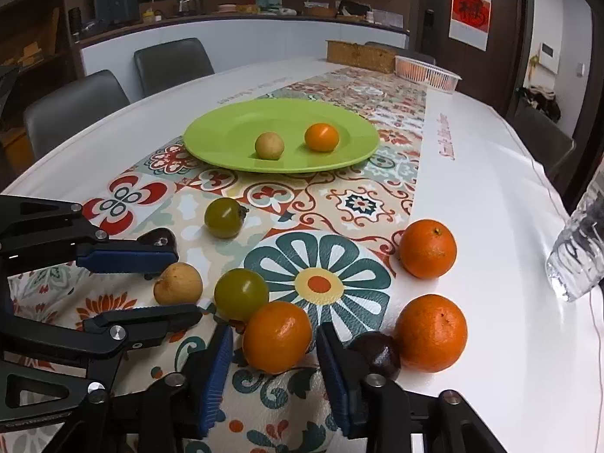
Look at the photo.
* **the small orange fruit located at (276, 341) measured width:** 2.8cm
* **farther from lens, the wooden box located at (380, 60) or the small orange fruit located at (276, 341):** the wooden box
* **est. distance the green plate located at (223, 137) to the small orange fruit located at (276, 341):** 25.4cm
